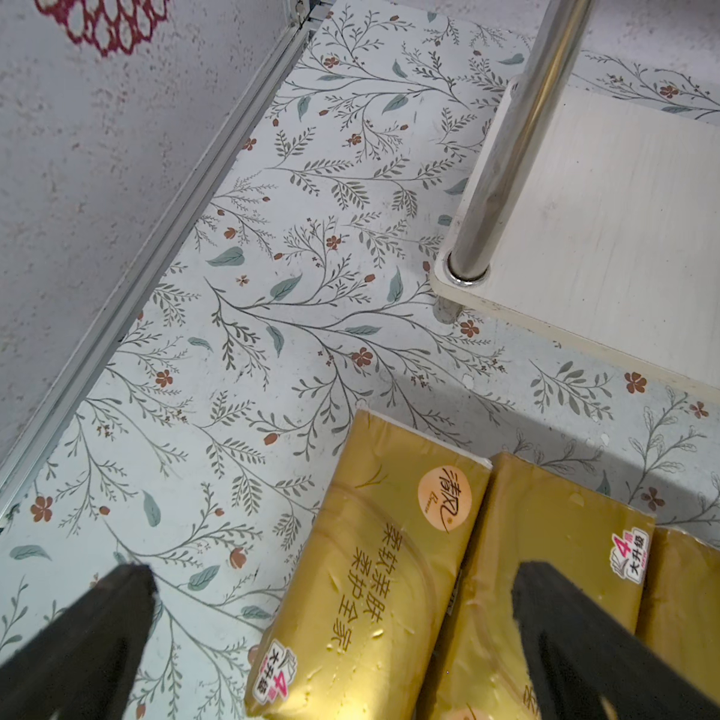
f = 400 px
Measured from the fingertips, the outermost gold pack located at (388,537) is 123 millimeters away.
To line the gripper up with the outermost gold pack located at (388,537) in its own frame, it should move 23 millimeters to the right and 85 millimeters down.
